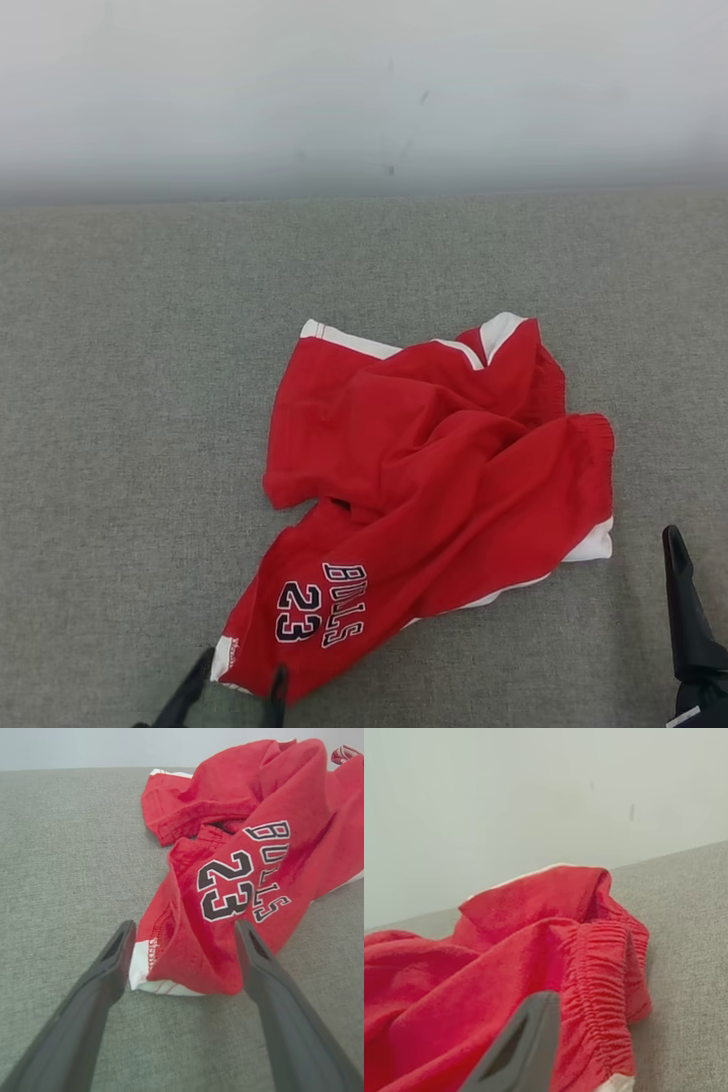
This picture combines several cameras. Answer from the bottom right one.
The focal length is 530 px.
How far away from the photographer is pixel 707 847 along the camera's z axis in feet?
1.383

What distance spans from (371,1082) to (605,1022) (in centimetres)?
9.6

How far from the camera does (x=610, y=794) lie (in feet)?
2.018

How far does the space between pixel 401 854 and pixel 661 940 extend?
0.496 metres

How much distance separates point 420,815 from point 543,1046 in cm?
62.7

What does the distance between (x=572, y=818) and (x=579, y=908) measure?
0.383m

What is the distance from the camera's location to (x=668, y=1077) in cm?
20.1

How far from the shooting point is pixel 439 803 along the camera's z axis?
2.237 ft

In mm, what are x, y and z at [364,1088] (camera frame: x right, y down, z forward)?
(-66, 66, 209)

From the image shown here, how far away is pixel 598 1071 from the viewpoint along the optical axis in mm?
161

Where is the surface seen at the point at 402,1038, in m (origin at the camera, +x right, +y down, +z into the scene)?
(-0.053, 0.049, 0.215)

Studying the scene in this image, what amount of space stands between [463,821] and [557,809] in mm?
115

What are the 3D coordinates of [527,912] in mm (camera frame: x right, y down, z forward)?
(-7, 2, 265)

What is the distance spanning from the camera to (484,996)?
0.214 metres

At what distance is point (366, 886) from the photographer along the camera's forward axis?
762 mm

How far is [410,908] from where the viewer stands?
0.756 metres

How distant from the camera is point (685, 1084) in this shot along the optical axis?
7.62 inches

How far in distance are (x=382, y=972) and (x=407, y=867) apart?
52.0 centimetres
